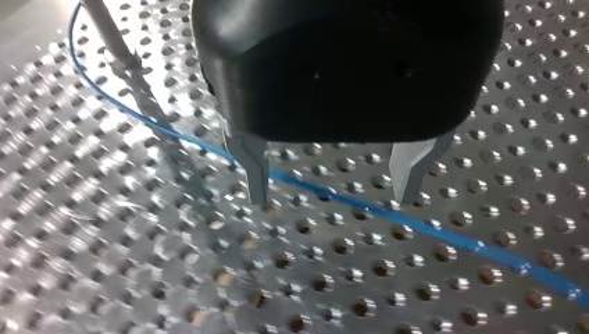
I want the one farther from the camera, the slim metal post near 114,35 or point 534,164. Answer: The slim metal post near 114,35.
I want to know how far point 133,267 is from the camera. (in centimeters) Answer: 19.9 cm.
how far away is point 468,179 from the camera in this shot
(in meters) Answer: 0.208 m.
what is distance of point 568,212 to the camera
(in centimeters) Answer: 19.6 cm.
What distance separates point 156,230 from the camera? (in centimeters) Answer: 20.9 cm.
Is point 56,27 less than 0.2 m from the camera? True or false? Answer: False.
